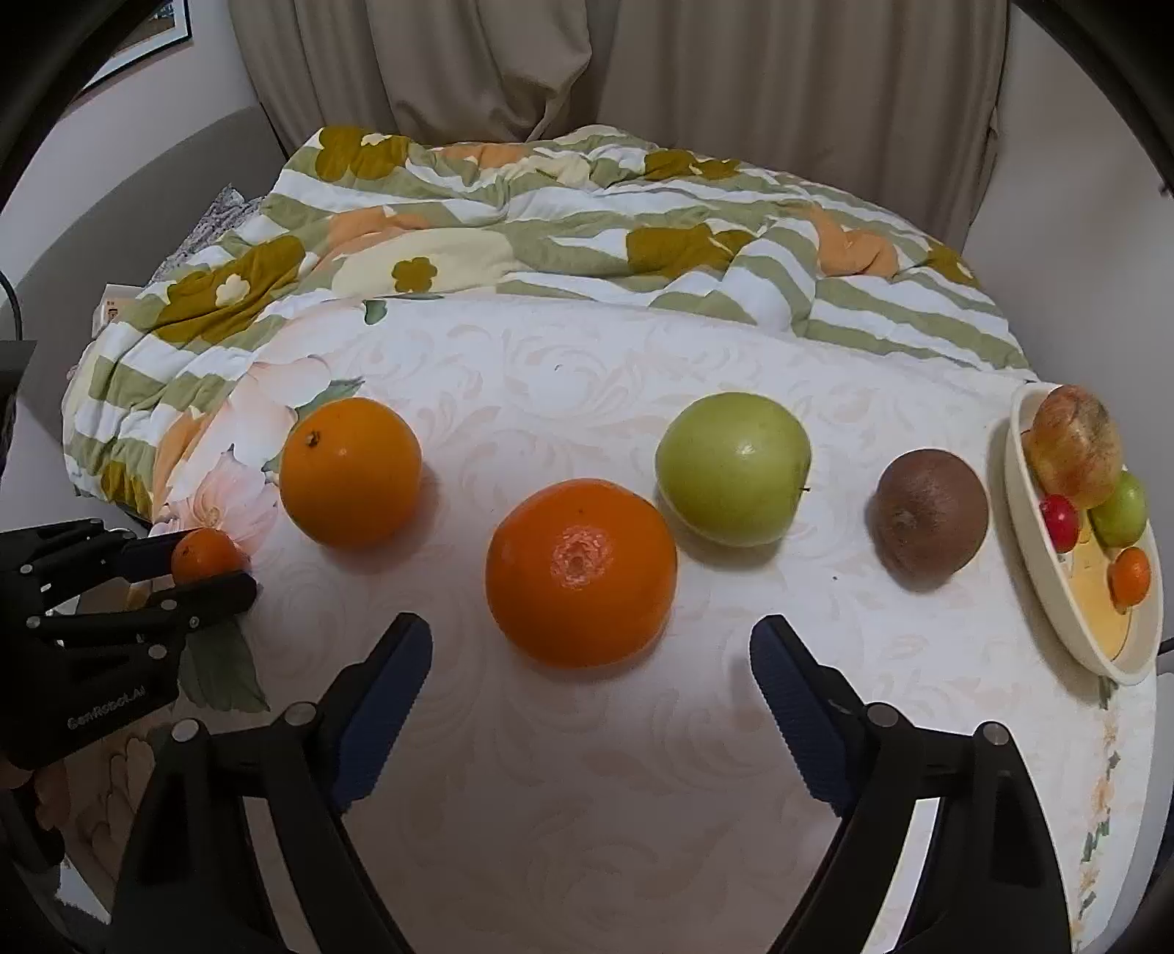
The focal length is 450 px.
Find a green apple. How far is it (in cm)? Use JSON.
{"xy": [734, 470], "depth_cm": 13.2}
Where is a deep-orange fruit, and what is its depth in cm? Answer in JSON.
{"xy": [580, 573], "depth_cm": 11.6}
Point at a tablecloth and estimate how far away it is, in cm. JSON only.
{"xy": [588, 793], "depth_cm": 12.2}
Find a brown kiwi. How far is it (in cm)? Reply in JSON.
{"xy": [930, 518], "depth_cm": 13.2}
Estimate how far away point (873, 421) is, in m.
0.196
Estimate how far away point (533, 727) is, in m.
0.134
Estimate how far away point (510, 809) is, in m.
0.119
